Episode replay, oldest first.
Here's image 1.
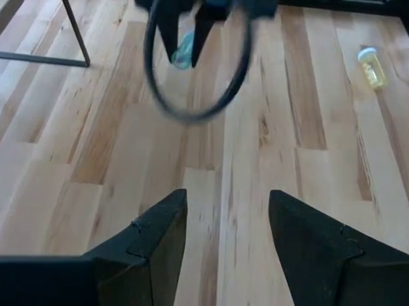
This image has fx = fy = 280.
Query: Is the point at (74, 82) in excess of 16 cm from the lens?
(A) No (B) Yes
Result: (B)
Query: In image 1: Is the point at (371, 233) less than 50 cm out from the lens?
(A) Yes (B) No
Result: (A)
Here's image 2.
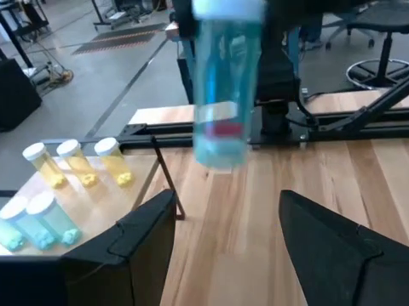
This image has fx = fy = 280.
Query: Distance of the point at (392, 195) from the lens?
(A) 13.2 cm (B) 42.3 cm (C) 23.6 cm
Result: (B)
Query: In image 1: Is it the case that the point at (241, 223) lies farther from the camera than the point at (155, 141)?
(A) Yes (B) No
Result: (B)
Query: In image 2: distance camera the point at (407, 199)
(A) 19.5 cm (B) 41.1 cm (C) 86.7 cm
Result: (B)
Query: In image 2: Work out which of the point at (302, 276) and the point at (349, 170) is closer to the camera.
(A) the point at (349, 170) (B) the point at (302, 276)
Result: (B)
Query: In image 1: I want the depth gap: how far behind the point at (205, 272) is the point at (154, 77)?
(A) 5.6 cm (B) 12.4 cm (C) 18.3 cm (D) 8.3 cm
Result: (B)
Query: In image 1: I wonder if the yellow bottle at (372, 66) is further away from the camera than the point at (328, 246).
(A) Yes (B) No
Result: (A)
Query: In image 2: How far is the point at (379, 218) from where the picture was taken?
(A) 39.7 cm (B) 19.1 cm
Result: (A)
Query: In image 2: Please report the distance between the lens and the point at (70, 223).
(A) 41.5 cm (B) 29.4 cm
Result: (B)
